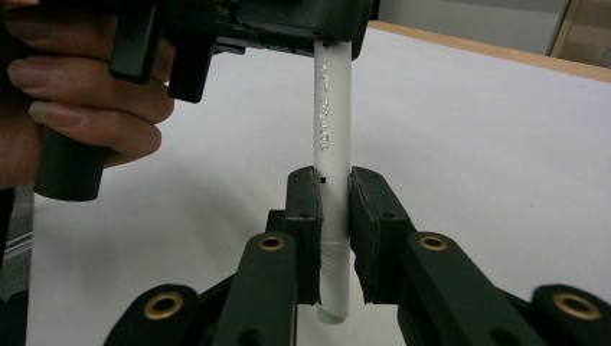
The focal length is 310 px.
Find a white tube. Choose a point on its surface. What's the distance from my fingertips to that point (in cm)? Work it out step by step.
Where the fingertips would meet: at (329, 191), depth ≈ 11.2 cm
White tube: at (332, 55), depth ≈ 8.7 cm
Forward = object depth − fingertip depth = 8.7 − 11.2 = -2.5 cm
Right of the fingertips ≈ -0.1 cm
Down from the fingertips ≈ -3.9 cm
Straight-line distance = √(forward² + right² + down²) = √((-2.5)² + (-0.1)² + (-3.9)²) = 4.6 cm
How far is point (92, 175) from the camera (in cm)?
15.1
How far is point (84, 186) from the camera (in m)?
0.149
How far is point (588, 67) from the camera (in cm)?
38.7
